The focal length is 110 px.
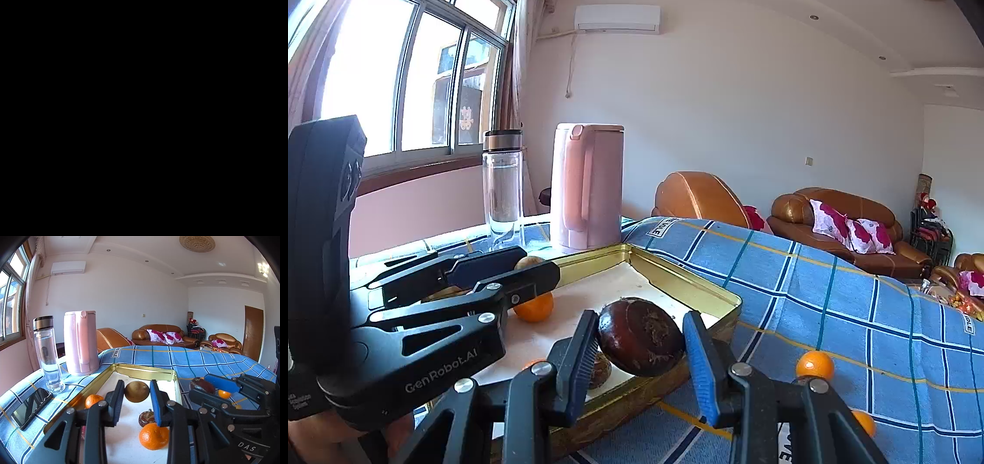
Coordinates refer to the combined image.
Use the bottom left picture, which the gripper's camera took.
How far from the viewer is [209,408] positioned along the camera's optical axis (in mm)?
82

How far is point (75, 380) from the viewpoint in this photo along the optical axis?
300 mm

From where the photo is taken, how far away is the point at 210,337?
315.9 cm

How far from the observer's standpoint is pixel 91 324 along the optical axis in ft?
1.070

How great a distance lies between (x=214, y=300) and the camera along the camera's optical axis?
9.743ft

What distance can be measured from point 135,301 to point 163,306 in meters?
1.096

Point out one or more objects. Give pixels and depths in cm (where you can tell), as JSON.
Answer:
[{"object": "phone", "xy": [31, 408]}, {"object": "glass bottle", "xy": [47, 355]}, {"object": "gold tray", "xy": [145, 370], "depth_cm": 31.5}, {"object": "pink kettle", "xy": [79, 343], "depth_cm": 26.9}, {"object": "brown kiwi", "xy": [136, 391], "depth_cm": 10.9}, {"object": "dark brown fruit", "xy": [146, 417], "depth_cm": 16.5}]

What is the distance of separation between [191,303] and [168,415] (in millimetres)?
5039

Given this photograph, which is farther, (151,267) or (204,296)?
(204,296)

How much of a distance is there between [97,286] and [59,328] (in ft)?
4.132

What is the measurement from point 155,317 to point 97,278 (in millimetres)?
2020

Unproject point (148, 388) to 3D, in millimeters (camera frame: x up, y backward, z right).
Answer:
(-37, -116, 13)

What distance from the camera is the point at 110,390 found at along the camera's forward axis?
26.8 cm

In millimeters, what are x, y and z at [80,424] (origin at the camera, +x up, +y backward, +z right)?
(-52, -62, -43)

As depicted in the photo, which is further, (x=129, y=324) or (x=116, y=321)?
(x=129, y=324)

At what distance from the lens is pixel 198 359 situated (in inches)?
16.42

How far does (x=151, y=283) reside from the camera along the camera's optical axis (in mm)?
2702

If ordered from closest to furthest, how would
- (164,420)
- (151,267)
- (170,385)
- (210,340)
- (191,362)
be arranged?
(164,420), (170,385), (191,362), (151,267), (210,340)
